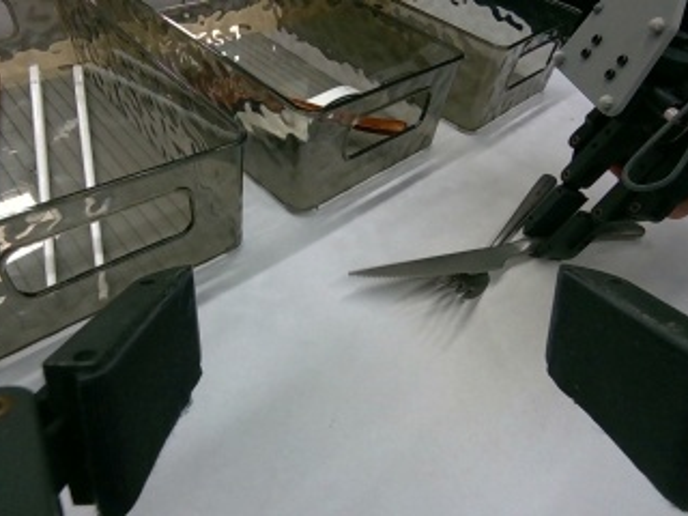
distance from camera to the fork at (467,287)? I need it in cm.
The fork at (467,287) sits about 28.4 cm away.
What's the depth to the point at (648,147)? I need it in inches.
That's 9.4 in.
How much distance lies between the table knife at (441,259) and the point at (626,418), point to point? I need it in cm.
I get 19.7 cm.
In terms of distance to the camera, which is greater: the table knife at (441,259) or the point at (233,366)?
That's the table knife at (441,259).
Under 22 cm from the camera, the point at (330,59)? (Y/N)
N
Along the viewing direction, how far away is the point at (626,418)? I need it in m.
About 0.079 m from the camera.
